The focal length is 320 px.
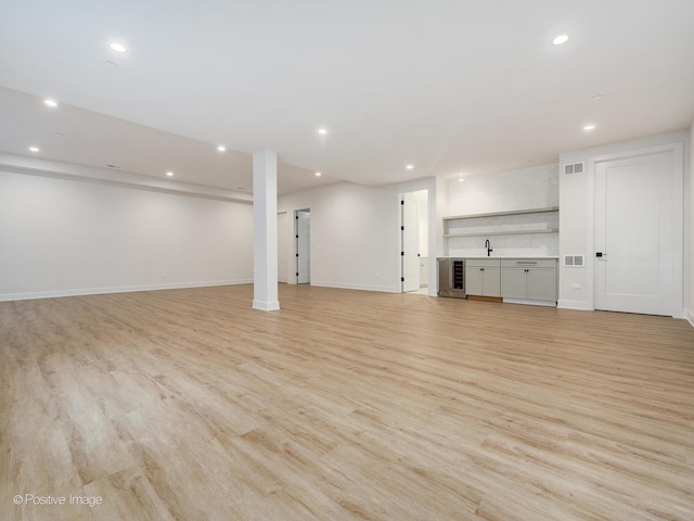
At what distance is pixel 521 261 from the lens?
20.5 feet

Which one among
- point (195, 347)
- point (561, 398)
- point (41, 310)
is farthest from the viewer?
point (41, 310)

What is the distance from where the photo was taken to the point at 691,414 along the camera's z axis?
188 cm

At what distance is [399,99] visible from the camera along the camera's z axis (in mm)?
3711

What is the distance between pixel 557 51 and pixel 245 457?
3885 millimetres

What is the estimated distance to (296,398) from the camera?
82.9 inches

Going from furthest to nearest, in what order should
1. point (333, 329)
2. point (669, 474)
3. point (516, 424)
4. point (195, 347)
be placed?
point (333, 329)
point (195, 347)
point (516, 424)
point (669, 474)

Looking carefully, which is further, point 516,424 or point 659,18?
point 659,18

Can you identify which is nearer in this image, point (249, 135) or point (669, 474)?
point (669, 474)

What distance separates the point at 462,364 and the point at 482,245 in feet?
16.9

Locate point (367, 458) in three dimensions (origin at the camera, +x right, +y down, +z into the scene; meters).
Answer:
(0.09, 0.92, 1.48)

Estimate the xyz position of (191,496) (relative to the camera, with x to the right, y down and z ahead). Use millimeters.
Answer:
(-608, 922, 1242)

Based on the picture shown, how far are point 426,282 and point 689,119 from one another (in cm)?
626

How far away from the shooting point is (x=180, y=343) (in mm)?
3457

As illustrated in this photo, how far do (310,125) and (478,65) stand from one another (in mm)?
2275

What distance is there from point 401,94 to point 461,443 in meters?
3.44

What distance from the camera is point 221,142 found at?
16.8 feet

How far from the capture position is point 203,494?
125 centimetres

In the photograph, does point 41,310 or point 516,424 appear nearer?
point 516,424

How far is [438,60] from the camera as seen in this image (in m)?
2.96

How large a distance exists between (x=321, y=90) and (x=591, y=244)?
16.9 feet

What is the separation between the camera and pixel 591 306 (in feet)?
18.0

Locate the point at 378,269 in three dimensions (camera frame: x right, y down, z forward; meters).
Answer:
(0.86, 0.25, 8.58)
